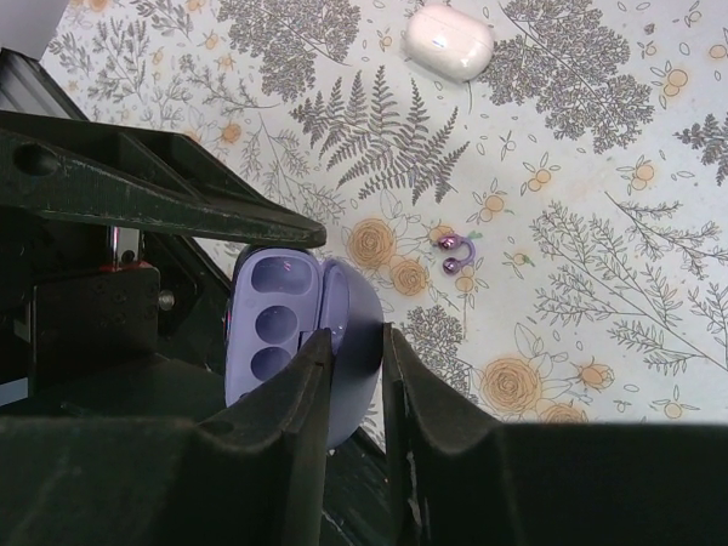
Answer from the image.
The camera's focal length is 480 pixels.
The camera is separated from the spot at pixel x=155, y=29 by 0.477 m.
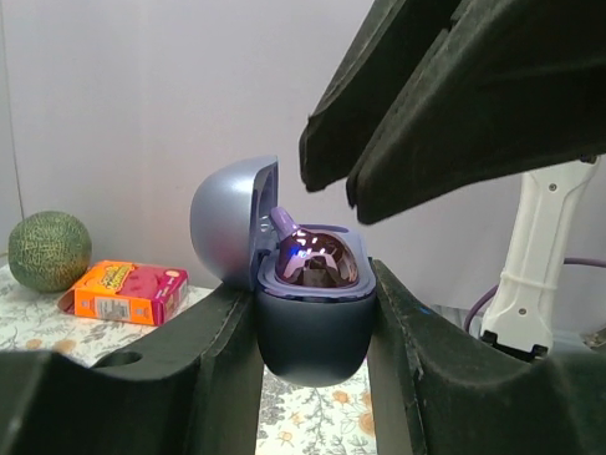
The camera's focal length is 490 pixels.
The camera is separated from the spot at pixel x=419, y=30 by 0.111 m.
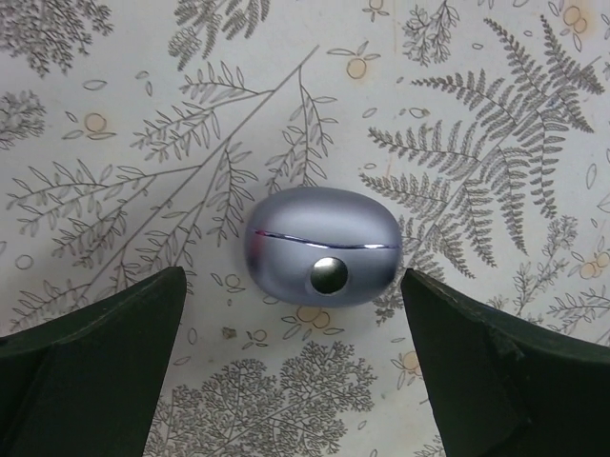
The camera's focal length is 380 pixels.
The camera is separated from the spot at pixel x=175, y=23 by 0.143 m.
